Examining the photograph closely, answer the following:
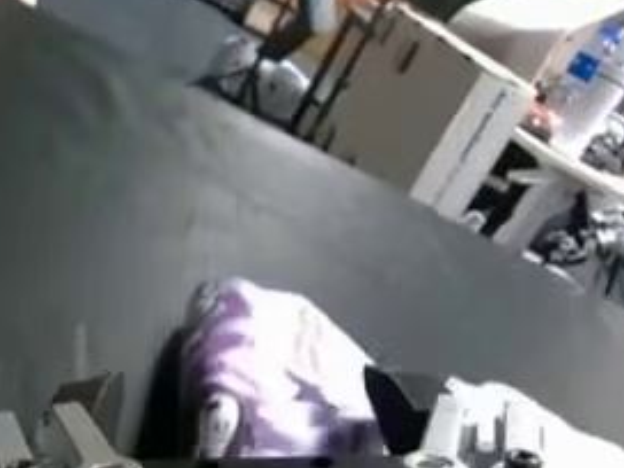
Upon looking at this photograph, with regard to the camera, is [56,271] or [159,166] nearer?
[56,271]

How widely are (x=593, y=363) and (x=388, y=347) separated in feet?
0.686

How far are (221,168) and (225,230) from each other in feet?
0.280

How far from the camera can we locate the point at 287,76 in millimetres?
3815

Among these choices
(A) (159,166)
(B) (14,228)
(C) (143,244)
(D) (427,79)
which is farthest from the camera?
(D) (427,79)

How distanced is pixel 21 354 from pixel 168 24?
15.251 feet

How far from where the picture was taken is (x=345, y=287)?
0.419 metres

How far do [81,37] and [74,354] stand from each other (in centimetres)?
36.3

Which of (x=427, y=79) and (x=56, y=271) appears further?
(x=427, y=79)

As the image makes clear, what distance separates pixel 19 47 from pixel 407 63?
1291 mm

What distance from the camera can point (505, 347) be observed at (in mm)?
471

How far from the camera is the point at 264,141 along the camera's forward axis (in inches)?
22.37

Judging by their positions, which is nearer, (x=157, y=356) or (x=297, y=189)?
(x=157, y=356)

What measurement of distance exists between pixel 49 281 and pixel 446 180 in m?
1.189

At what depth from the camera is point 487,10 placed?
9.756 ft

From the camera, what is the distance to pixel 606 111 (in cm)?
150.7

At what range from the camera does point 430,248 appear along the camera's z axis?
553mm

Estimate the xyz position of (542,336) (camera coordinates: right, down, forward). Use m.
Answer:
(0.150, 0.067, 0.522)

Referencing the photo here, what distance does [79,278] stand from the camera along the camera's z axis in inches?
11.29

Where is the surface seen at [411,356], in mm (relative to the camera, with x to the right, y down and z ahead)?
(49, 62, 392)

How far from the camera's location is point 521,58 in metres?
2.601

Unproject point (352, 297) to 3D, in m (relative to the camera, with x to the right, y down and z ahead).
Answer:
(0.020, 0.034, 0.413)

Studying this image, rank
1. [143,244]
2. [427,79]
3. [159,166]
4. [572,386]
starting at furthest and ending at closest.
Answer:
[427,79], [572,386], [159,166], [143,244]
